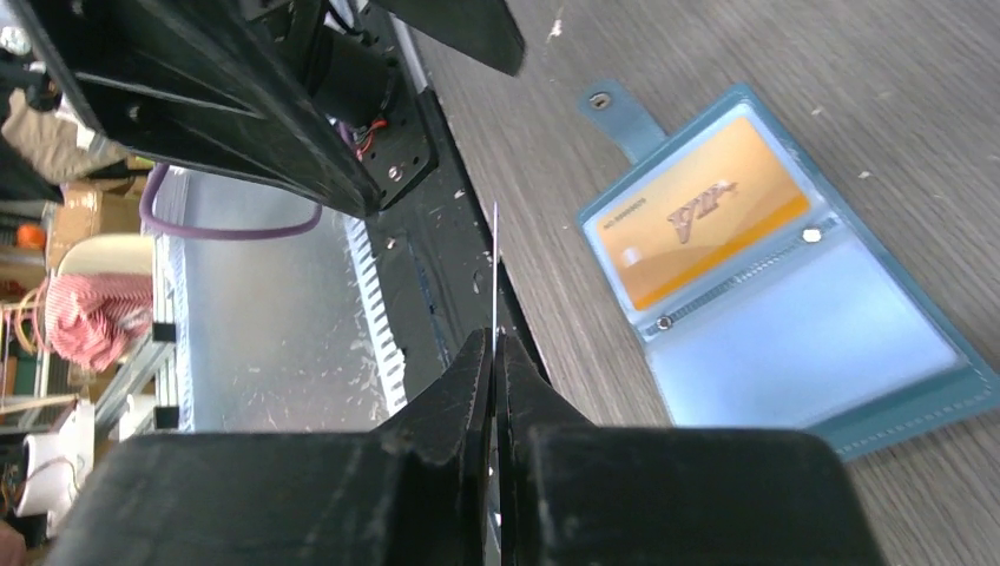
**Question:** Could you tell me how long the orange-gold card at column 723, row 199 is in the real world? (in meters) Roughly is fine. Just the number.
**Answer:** 0.08

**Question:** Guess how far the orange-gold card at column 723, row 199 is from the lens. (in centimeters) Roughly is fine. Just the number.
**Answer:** 22

